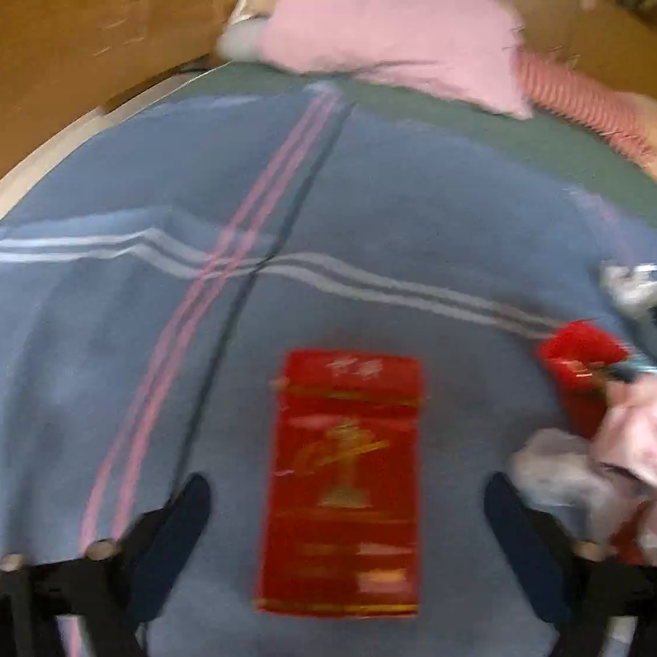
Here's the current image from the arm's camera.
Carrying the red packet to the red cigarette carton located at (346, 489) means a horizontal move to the left in the frame.
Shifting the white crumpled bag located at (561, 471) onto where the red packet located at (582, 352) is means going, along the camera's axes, 2 cm to the right, 5 cm up and 2 cm forward.
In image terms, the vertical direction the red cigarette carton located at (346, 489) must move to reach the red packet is up.
